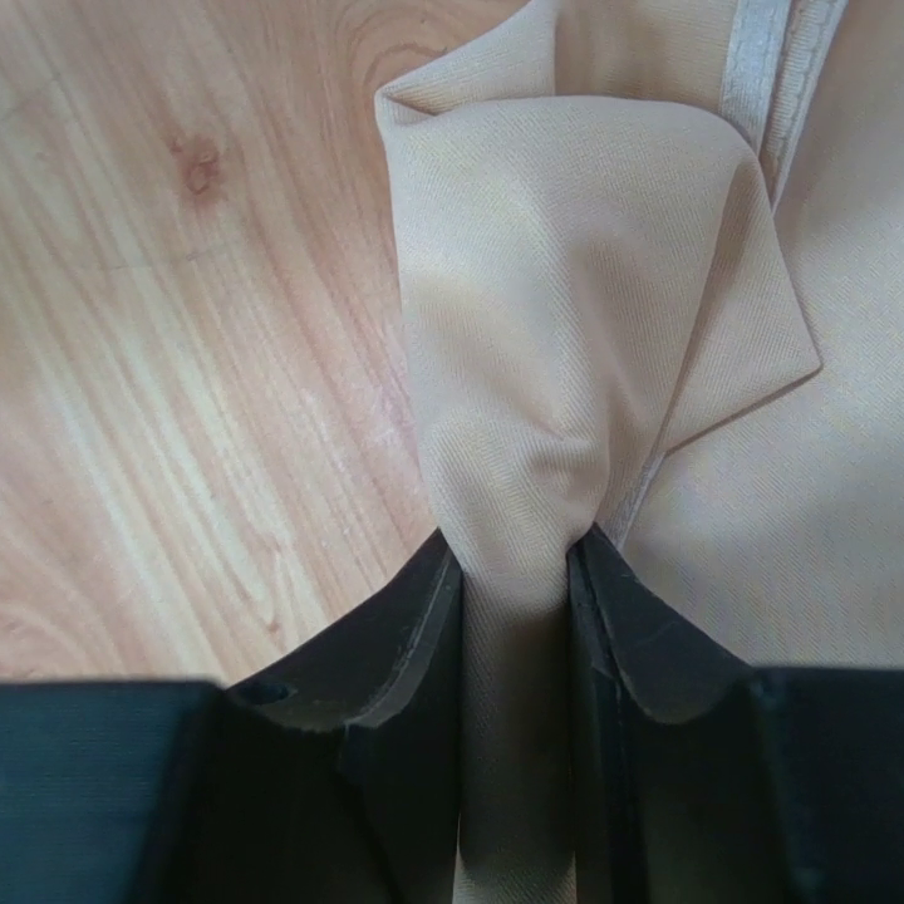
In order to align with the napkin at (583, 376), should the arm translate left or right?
Hmm, right.
